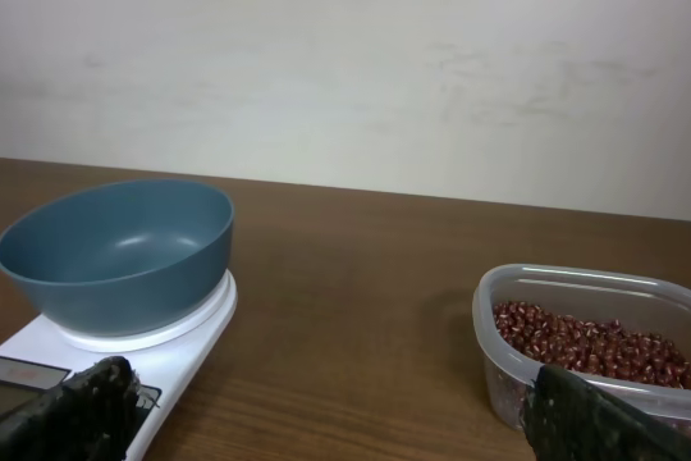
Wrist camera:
the bowl at (x=114, y=255) left/right of gripper: Left.
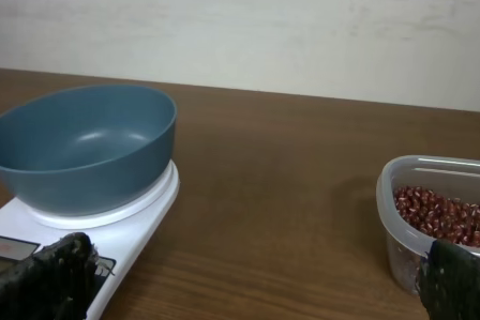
the bowl at (x=76, y=149) left/right of gripper: Left.
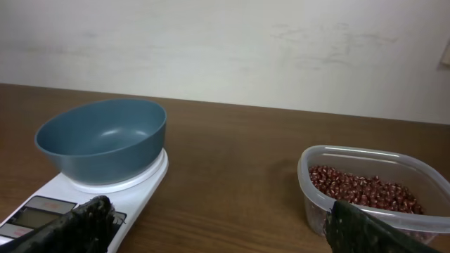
the bowl at (x=100, y=140) left/right of gripper: Left.
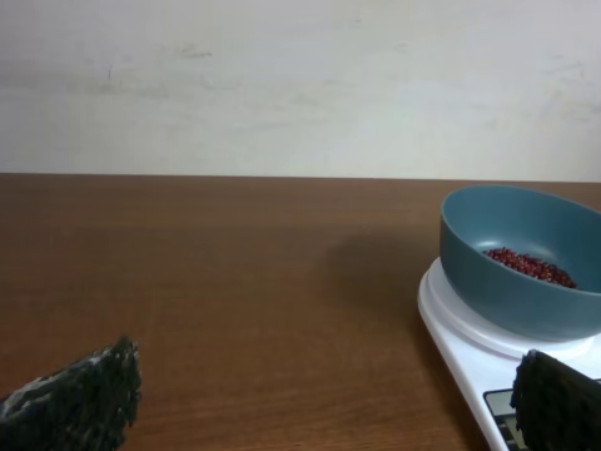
the bowl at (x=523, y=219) left/right of gripper: Right.
